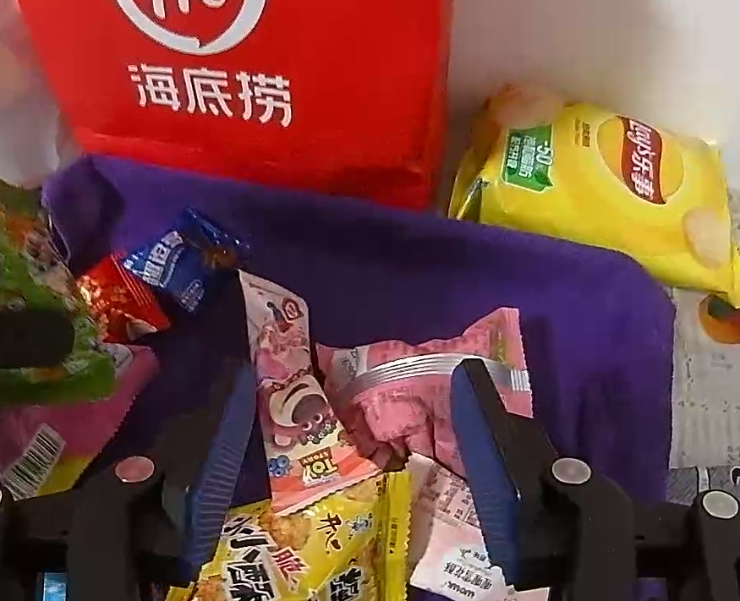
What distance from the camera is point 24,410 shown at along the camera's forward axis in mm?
166

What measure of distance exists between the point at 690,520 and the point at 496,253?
19.2 cm

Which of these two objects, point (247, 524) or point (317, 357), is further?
point (317, 357)

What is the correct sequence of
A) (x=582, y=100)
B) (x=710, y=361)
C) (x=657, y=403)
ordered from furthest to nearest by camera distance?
(x=582, y=100) → (x=710, y=361) → (x=657, y=403)

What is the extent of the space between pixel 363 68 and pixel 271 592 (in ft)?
0.651

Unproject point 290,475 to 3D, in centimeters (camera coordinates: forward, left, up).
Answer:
(17.2, 2.7, -6.1)

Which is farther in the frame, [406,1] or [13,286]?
[406,1]

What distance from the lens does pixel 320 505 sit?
0.165 m

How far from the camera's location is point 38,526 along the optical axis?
2.65 inches

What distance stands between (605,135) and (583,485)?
0.254m

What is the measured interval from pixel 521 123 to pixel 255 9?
16.2cm

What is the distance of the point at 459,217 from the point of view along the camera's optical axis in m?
0.265

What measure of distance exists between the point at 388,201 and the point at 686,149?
0.195m

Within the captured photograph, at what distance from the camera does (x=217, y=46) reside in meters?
0.207

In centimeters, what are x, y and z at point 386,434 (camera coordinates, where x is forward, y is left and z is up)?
(18.6, -0.6, -4.9)

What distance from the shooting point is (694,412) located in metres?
0.227

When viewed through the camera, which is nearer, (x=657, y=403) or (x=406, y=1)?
(x=406, y=1)

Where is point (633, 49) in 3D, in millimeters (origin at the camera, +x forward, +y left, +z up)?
(265, -165, 149)

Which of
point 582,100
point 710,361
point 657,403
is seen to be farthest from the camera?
point 582,100

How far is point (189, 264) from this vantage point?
0.249 metres

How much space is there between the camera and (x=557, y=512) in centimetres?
7.6

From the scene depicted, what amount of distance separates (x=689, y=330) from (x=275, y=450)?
231 millimetres

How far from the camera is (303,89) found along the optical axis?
0.706 ft
